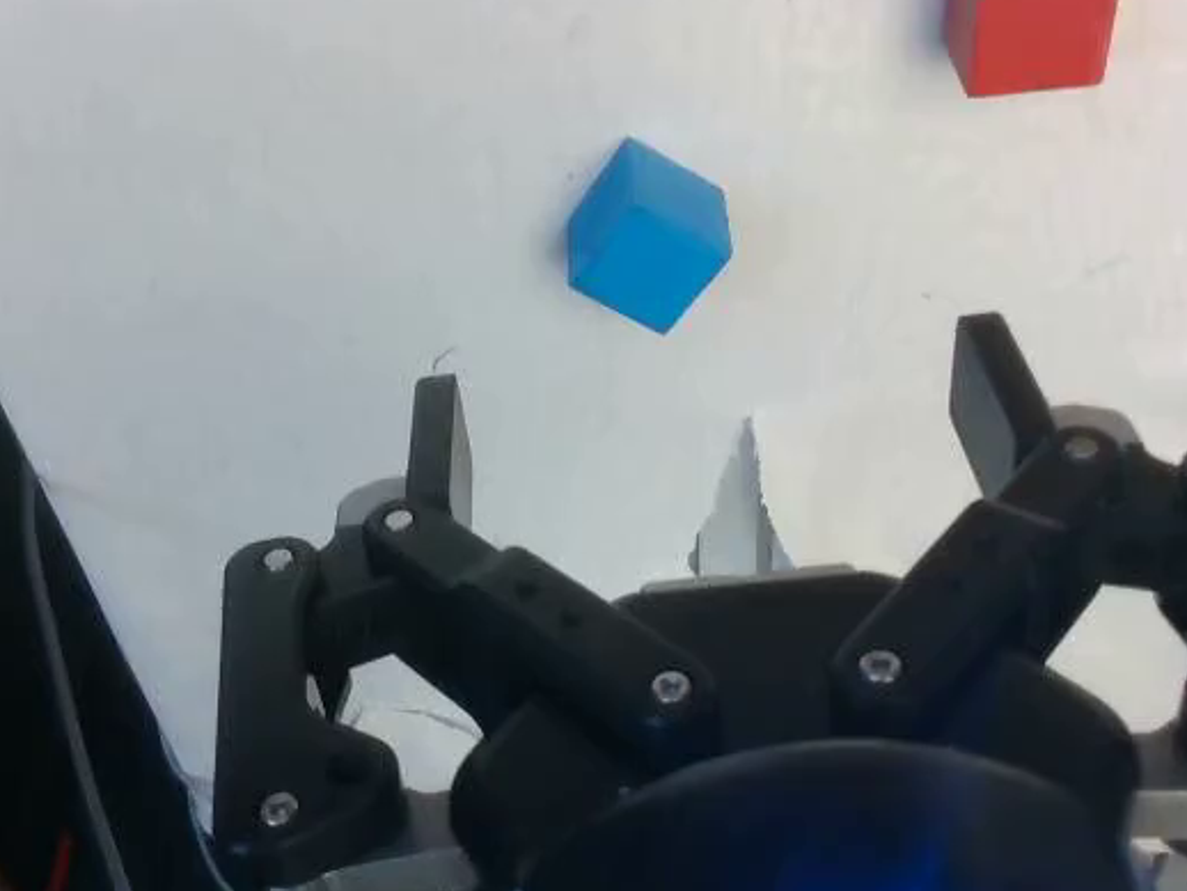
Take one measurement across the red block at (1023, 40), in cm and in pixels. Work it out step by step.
True size: about 5.7 cm
Opposite edges: (947, 40), (1110, 40)
Size in pixels = 1110 - 947 = 163 px
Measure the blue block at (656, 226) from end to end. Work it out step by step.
True size: about 6.6 cm
Opposite edges: (610, 308), (688, 171)
Size in pixels = sqrt((688 - 610)^2 + (308 - 171)^2) = 158 px
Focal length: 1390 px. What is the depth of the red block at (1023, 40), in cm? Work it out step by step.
Depth = focal length * true size / size in pixels = 1390 * 5.7 / 163 = 48.6 cm
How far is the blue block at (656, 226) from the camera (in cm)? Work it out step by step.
Depth = focal length * true size / size in pixels = 1390 * 6.6 / 158 = 58.1 cm
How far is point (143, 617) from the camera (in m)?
0.820
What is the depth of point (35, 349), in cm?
67.4
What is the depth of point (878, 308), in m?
0.644
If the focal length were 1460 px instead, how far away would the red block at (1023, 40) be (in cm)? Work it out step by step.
Depth = focal length * true size / size in pixels = 1460 * 5.7 / 163 = 51.1 cm
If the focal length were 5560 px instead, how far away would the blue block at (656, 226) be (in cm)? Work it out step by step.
Depth = focal length * true size / size in pixels = 5560 * 6.6 / 158 = 232.3 cm
